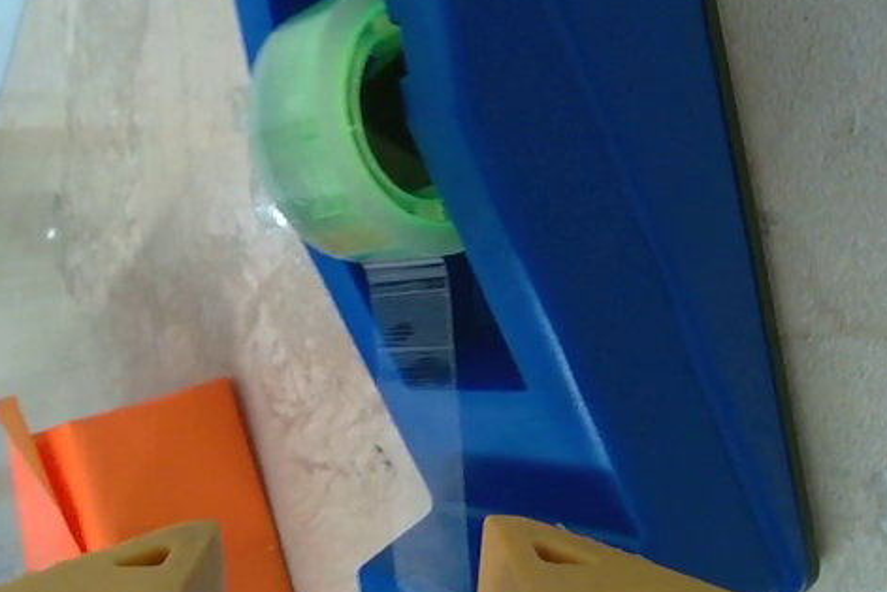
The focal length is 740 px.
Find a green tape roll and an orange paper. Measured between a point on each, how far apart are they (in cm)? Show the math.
Green tape roll: pixel (343, 166), depth: about 10.5 cm
Orange paper: pixel (130, 472), depth: about 27.3 cm
Gap across the image: about 11.7 cm
Depth gap = 27.3 - 10.5 = 16.8 cm
Straight-line distance = sqrt(gap across the image^2 + depth gap^2) = sqrt(11.7^2 + 16.8^2) = 20.5 cm
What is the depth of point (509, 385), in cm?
11.9
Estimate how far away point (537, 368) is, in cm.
11.2
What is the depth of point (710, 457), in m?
0.120
